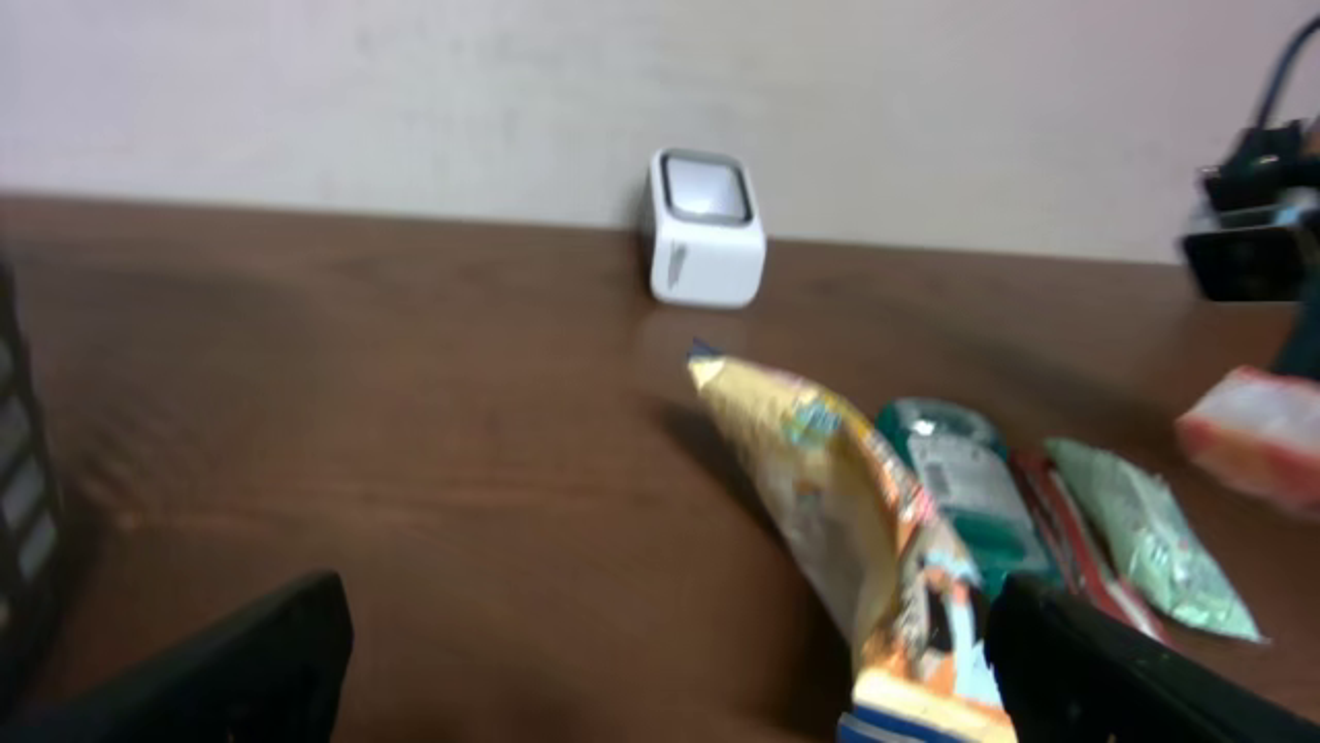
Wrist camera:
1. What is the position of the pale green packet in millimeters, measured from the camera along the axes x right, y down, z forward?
255, 97, 336
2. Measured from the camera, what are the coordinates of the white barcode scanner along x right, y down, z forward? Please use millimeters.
30, -108, 506
